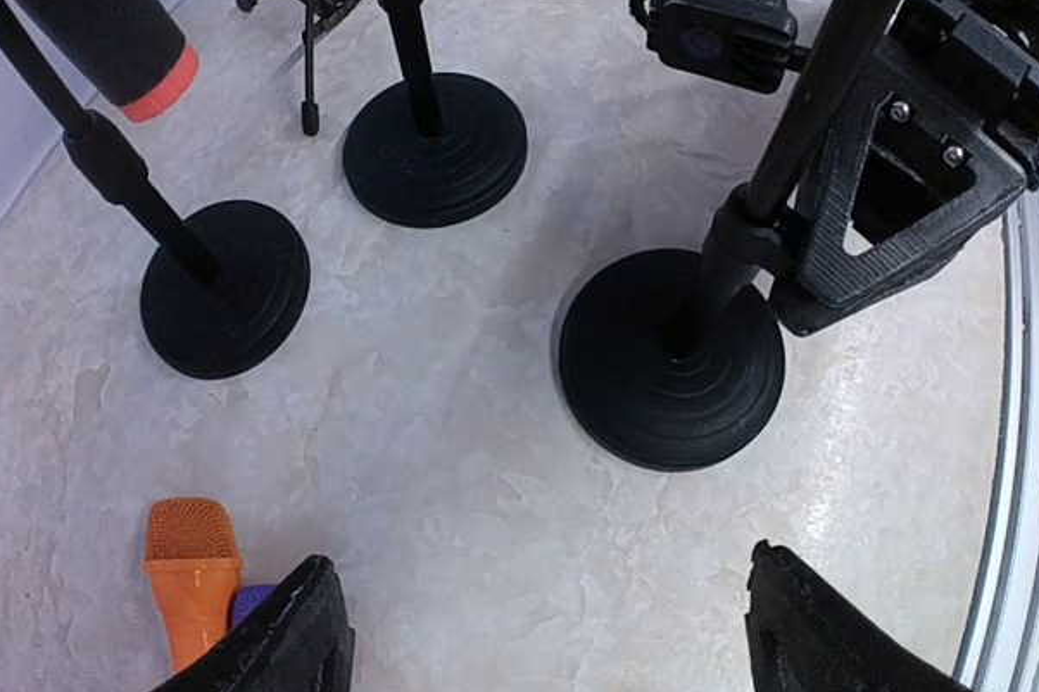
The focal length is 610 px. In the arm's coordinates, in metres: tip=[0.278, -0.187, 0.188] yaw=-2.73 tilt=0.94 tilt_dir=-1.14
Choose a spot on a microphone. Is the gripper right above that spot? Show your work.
Microphone: pixel (137, 37)
Where the gripper would land: (558, 581)
Offset right in the picture ≈ -0.117 m
Offset up in the picture ≈ 0.134 m
Picture right, in the arm's axes = (cos(yaw), sin(yaw)) = (cos(-2.73), sin(-2.73)) = (-0.916, -0.400)
Picture up, in the arm's axes = (-sin(yaw), cos(yaw)) = (0.400, -0.916)
Move = offset right × picture right + offset up × picture up = -0.117 × (-0.916, -0.400) + 0.134 × (0.400, -0.916) = (0.161, -0.076) m
Goal = tip + move = (0.278, -0.187) + (0.161, -0.076) = (0.439, -0.263) m
Length of the move = √(0.161² + (-0.076)²) = 0.178 m
Lined up (within 0.02 m)? 0.178 ≥ 0.02, so no
